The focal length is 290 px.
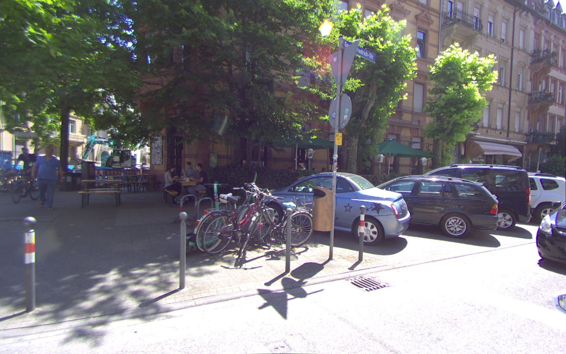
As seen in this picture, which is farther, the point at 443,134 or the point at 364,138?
the point at 443,134

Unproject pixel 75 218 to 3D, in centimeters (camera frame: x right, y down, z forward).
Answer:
(-510, 93, 705)

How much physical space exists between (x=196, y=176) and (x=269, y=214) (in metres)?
6.88

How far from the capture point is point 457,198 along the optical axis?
7.47 m

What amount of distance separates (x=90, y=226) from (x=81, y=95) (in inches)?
196

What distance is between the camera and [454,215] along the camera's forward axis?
24.4ft

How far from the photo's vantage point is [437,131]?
16121 millimetres

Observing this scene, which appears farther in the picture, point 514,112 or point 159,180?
point 514,112

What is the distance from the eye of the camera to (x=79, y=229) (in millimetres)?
6047

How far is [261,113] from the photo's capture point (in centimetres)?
1031

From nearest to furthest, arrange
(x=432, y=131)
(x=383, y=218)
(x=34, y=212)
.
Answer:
(x=383, y=218) → (x=34, y=212) → (x=432, y=131)

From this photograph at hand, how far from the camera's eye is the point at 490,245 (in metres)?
6.39

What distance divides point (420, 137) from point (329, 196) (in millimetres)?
18754

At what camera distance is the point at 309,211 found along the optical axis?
5629 mm

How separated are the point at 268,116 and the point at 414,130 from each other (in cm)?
1518

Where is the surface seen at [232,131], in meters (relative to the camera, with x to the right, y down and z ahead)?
(-1.58, -1.38, 8.77)

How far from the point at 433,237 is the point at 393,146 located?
31.4 feet

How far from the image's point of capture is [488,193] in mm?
7352

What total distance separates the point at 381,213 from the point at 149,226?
16.7ft

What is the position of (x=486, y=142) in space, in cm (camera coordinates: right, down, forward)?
(1595, -275, 2301)

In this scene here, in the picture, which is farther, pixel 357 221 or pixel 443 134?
pixel 443 134

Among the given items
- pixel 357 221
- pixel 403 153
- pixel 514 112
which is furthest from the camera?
pixel 514 112

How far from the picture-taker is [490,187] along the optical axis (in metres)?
7.43
